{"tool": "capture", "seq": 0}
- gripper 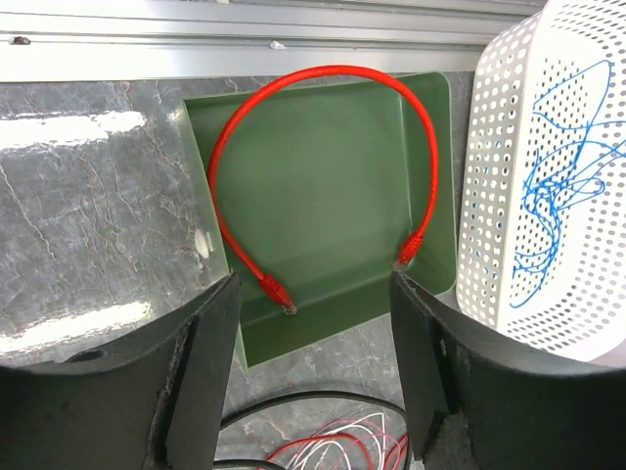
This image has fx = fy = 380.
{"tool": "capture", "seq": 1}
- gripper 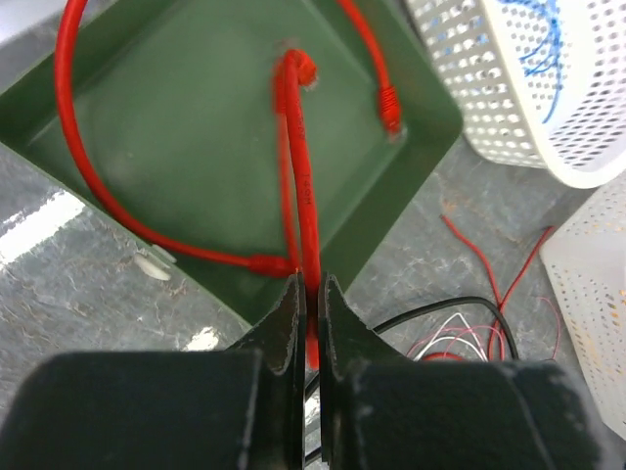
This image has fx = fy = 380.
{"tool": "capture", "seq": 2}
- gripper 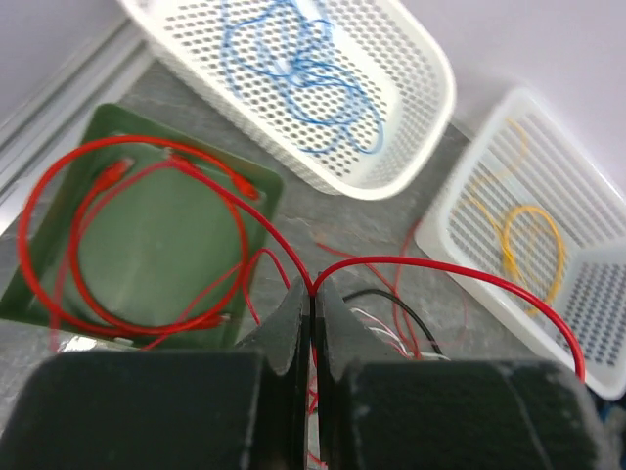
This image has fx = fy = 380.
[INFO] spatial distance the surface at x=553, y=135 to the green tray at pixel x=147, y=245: 52.5 centimetres
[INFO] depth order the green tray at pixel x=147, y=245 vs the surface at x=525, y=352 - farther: the surface at x=525, y=352
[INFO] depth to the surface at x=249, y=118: 35.7 centimetres
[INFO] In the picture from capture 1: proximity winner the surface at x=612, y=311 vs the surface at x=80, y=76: the surface at x=80, y=76
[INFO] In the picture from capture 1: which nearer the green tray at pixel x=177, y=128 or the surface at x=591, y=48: the green tray at pixel x=177, y=128
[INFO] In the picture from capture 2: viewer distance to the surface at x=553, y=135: 51.2 centimetres
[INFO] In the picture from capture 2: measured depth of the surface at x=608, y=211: 55.3 centimetres
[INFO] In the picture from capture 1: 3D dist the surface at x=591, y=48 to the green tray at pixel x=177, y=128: 40.8 centimetres
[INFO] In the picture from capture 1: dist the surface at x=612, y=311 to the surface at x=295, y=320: 35.9 centimetres
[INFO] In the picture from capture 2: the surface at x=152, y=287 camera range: 37.9 centimetres
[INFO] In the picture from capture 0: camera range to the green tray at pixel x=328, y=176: 32.9 centimetres
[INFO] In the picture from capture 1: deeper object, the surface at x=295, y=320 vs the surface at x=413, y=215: the surface at x=413, y=215
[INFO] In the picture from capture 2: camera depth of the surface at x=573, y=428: 3.0 centimetres
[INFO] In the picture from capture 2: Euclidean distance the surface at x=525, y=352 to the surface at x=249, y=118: 50.7 centimetres
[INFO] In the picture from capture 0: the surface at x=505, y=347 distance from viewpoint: 7.9 centimetres
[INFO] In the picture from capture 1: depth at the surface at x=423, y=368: 3.3 centimetres
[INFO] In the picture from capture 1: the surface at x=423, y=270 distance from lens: 33.1 centimetres
